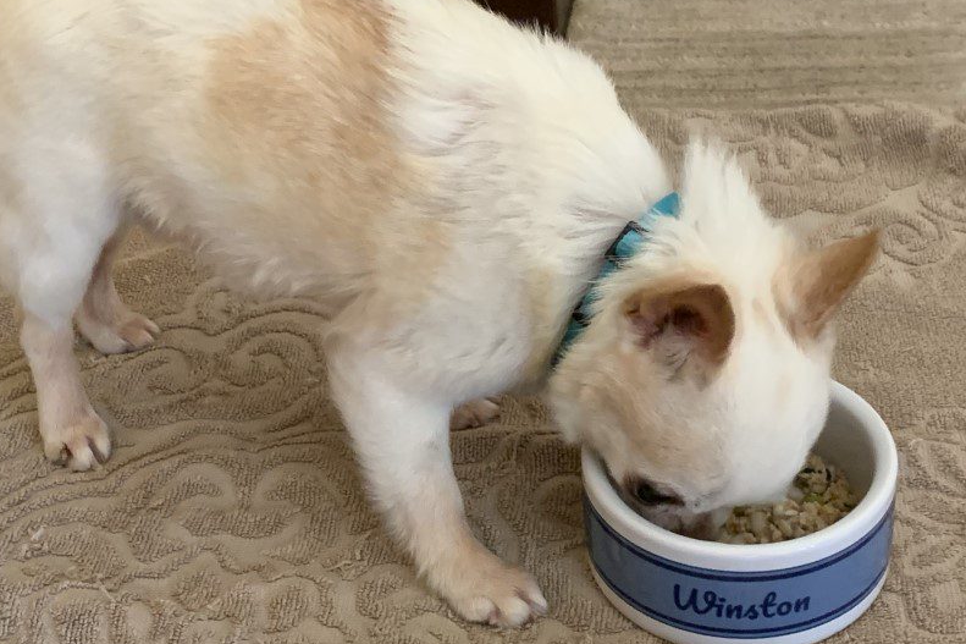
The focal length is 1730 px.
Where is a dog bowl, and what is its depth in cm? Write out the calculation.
Location: (755, 572)
Endpoints: (607, 598), (892, 515)
Span in the image = sqrt((892 - 607)^2 + (598 - 515)^2) = 297 px
Physical span ≈ 14.3 cm
Depth = focal length * physical span / span in the image = 1730 * 14.3 / 297 = 83.3 cm
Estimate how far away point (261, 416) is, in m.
1.026
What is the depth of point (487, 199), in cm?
82.5
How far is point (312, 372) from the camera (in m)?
1.055
